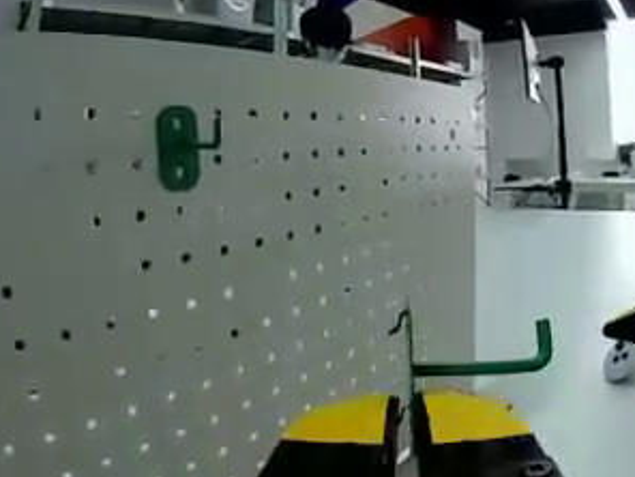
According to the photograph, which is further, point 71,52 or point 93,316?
point 93,316

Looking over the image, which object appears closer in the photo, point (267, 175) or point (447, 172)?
point (267, 175)

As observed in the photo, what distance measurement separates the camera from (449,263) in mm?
452

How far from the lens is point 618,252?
103.8 cm

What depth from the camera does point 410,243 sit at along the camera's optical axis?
39.9 cm

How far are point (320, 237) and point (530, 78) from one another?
1.901 m

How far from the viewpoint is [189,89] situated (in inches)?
9.17

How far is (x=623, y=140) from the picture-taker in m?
4.297

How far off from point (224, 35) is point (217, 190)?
2.748 meters

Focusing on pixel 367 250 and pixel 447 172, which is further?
pixel 447 172

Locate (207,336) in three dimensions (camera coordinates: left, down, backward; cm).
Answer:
(6.6, 5.8, -25.9)

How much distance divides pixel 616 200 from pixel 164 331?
383.1 centimetres

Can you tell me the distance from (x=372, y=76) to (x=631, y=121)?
5379mm

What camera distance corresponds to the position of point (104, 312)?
213mm

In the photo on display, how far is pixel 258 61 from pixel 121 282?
152 millimetres

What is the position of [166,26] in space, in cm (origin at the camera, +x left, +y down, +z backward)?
(91.1, -115.8, -229.8)

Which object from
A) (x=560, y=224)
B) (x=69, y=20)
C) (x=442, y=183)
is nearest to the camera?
(x=442, y=183)

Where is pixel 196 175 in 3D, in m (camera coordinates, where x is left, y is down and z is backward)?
(0.068, -0.033, -0.243)

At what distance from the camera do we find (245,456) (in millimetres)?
284

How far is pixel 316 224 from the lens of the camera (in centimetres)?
31.3

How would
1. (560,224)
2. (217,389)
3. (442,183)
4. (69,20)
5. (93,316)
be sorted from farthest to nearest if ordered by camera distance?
(69,20) → (560,224) → (442,183) → (217,389) → (93,316)

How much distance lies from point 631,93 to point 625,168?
183.5cm

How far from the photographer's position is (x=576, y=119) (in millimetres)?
4544
